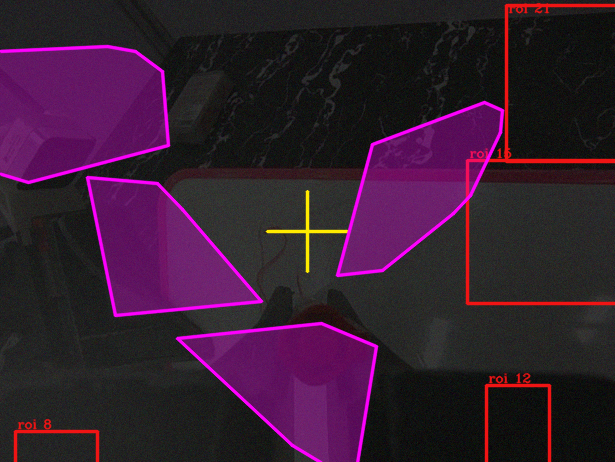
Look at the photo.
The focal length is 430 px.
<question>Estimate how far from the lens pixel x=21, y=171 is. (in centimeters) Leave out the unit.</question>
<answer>25.0</answer>
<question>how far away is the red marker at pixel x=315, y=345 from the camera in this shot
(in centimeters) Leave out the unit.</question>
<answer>8.0</answer>
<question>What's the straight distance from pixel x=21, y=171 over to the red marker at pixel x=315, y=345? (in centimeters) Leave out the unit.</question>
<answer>24.5</answer>
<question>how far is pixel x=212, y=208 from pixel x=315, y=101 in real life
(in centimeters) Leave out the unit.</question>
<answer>33.6</answer>
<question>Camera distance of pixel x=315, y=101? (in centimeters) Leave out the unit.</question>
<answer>54.6</answer>
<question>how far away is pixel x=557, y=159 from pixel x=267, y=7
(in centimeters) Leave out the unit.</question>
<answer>47.0</answer>
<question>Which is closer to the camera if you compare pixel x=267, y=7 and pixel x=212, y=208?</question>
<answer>pixel x=212, y=208</answer>
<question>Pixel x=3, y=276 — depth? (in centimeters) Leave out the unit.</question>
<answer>27.2</answer>
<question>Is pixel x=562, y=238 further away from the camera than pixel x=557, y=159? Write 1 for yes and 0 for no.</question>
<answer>0</answer>
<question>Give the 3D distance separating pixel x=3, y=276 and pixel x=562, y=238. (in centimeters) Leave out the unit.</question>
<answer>31.6</answer>
